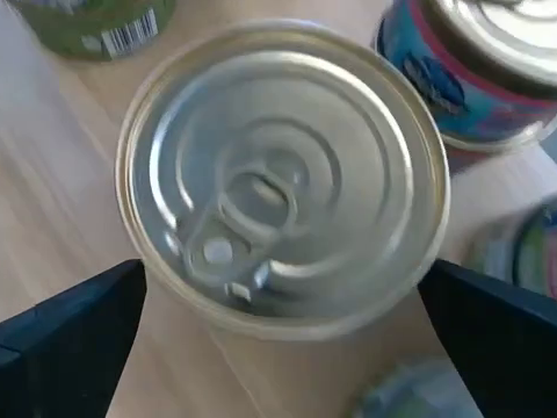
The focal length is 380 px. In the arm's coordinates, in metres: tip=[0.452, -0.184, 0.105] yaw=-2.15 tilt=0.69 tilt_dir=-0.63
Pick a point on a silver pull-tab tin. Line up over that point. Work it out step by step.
Silver pull-tab tin: at (281, 174)
Going straight down, the gripper lands at: (286, 273)
Offset right in the image: about -0.003 m
Offset up in the image: about 0.024 m
Image right, in the arm's axes = (cos(yaw), sin(yaw)) = (cos(-2.15), sin(-2.15)) = (-0.547, -0.837)
Image up, in the arm's axes = (-sin(yaw), cos(yaw)) = (0.837, -0.547)
Move = offset right * image right + offset up * image up = -0.003 * (-0.547, -0.837) + 0.024 * (0.837, -0.547) = (0.022, -0.011) m
Target = tip + move = (0.452, -0.184) + (0.022, -0.011) = (0.474, -0.195) m
Length of the move = sqrt(0.022^2 + (-0.011)^2) = 0.025 m
Lined up already (within 0.02 m)? 0.025 >= 0.02, so no
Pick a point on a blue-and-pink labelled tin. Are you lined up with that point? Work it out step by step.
Blue-and-pink labelled tin: at (477, 80)
Going straight down, the gripper lands at: (286, 273)
Offset right in the image: about 0.066 m
Offset up in the image: about 0.066 m
Image right, in the arm's axes = (cos(yaw), sin(yaw)) = (cos(-2.15), sin(-2.15)) = (-0.547, -0.837)
Image up, in the arm's axes = (-sin(yaw), cos(yaw)) = (0.837, -0.547)
Move = offset right * image right + offset up * image up = 0.066 * (-0.547, -0.837) + 0.066 * (0.837, -0.547) = (0.019, -0.091) m
Target = tip + move = (0.452, -0.184) + (0.019, -0.091) = (0.471, -0.275) m
Length of the move = sqrt(0.019^2 + (-0.091)^2) = 0.093 m
Lined up (within 0.02 m)? 0.093 >= 0.02, so no
